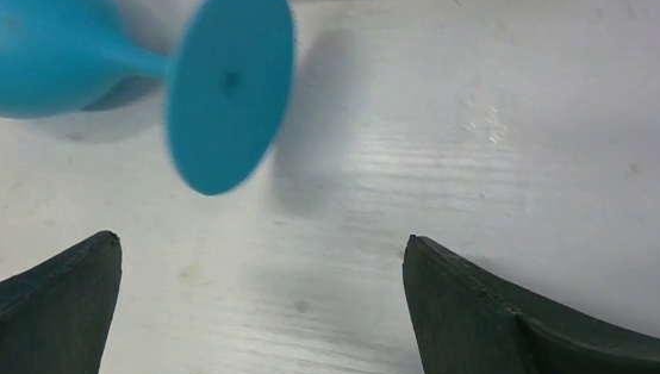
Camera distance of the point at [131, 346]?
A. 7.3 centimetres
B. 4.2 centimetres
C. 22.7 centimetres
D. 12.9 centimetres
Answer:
C
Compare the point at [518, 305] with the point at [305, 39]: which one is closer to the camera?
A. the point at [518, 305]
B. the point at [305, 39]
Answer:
A
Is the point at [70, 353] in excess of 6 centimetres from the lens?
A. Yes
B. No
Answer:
A
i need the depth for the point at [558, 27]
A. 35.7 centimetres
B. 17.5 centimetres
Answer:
B
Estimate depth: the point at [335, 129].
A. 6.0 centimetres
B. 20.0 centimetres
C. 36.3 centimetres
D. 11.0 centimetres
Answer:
B
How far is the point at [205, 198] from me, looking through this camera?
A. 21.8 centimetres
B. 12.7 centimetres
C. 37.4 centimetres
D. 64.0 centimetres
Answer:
A
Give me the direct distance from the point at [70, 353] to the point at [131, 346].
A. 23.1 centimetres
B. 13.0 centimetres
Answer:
B
